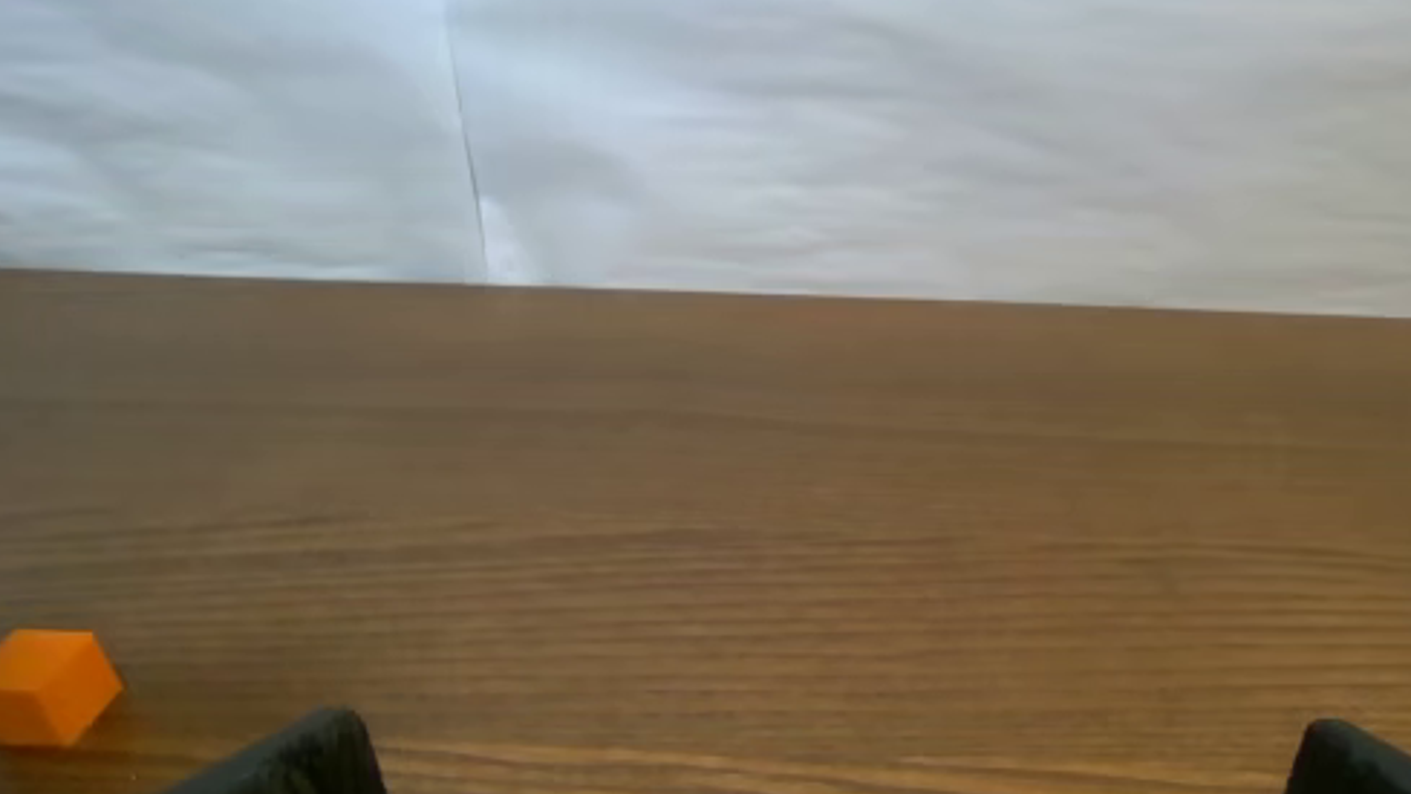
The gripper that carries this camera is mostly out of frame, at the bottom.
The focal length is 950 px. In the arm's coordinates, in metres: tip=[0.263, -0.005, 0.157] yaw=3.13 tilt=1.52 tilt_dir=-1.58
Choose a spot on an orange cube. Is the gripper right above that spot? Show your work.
Orange cube: pixel (38, 685)
Going straight down, the gripper lands: below the picture
Gap right in the picture: about -0.248 m
Gap up in the picture: about 0.144 m
Picture right, in the arm's axes = (cos(yaw), sin(yaw)) = (cos(3.13), sin(3.13)) = (-1.000, 0.012)
Picture up, in the arm's axes = (-sin(yaw), cos(yaw)) = (-0.012, -1.000)
Move = gap right * picture right + gap up * picture up = -0.248 * (-1.000, 0.012) + 0.144 * (-0.012, -1.000) = (0.246, -0.147) m
Target = tip + move = (0.263, -0.005) + (0.246, -0.147) = (0.509, -0.152) m
Length of the move = sqrt(0.246^2 + (-0.147)^2) = 0.287 m
Lined up (within 0.02 m)? 0.287 >= 0.02, so no
